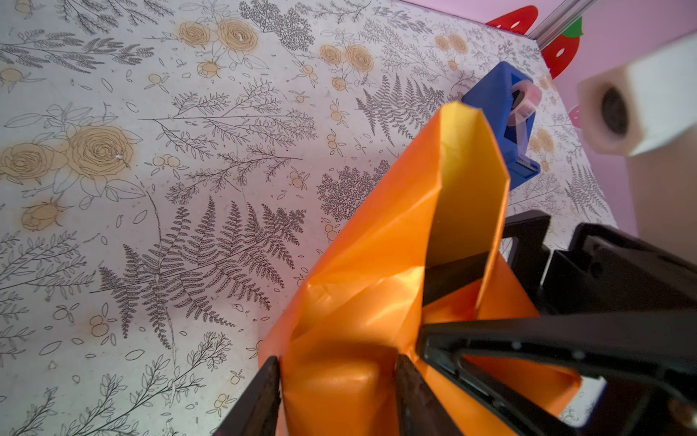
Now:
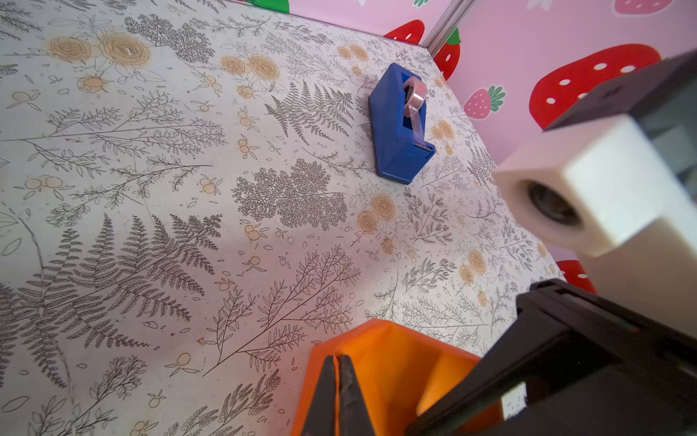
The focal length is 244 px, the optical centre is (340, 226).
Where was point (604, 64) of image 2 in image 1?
out of view
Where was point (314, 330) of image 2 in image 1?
hidden
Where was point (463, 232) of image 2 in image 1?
hidden
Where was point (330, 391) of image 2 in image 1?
on the gripper
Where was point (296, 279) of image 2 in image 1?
hidden
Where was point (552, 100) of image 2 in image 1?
out of view
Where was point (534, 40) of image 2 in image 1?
out of view
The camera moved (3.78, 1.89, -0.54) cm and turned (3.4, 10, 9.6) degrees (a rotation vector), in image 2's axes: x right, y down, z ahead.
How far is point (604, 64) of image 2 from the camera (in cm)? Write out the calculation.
Same point in image 1: out of view, so can't triangulate
Estimated depth: about 41.5 cm
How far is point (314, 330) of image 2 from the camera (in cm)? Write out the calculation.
Same point in image 1: hidden, so can't triangulate
Estimated depth: about 22.8 cm
